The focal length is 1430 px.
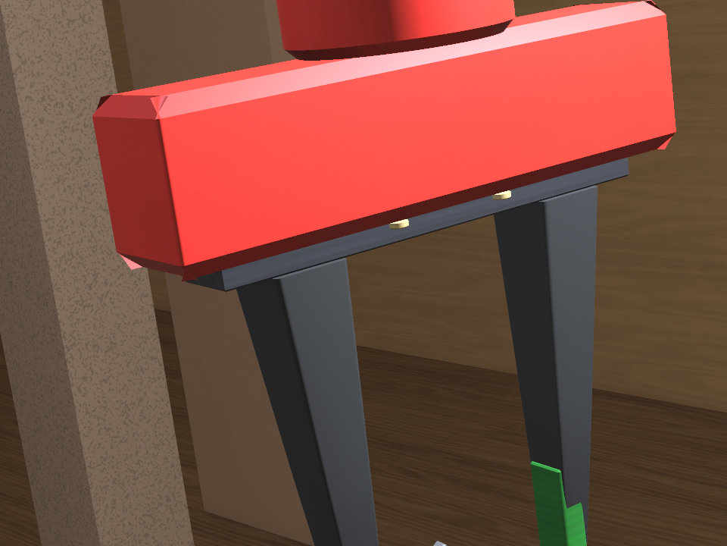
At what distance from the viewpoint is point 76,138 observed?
5.959 feet

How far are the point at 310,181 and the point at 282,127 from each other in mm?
15

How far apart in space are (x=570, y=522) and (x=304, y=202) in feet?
0.45

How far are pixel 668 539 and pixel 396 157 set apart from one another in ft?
7.60

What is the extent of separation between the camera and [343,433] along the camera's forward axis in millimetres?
358

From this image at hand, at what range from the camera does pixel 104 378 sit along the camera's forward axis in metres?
1.87

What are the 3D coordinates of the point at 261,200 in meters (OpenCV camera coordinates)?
(-0.023, -0.017, 0.327)

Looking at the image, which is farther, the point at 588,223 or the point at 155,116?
the point at 588,223

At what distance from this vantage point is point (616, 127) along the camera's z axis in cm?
39.0

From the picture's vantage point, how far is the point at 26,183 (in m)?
1.79

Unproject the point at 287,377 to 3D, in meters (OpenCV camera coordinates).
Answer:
(-0.019, 0.026, 0.352)

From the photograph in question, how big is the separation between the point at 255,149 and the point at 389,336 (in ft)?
11.89

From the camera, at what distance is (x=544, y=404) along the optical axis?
40.5 cm

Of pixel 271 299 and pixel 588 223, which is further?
pixel 588 223

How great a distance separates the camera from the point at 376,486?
298.1 centimetres

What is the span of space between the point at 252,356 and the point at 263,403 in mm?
91

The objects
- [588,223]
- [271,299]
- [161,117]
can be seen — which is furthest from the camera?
[588,223]

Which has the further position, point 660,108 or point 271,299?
point 660,108

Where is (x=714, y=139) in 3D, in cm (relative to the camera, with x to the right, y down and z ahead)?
(73.2, -27.9, 298.4)

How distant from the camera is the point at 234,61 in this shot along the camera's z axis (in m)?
2.52

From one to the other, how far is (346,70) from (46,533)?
1759 millimetres

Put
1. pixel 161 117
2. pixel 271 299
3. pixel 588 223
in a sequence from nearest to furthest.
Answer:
pixel 161 117 < pixel 271 299 < pixel 588 223

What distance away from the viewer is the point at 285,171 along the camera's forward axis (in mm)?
330
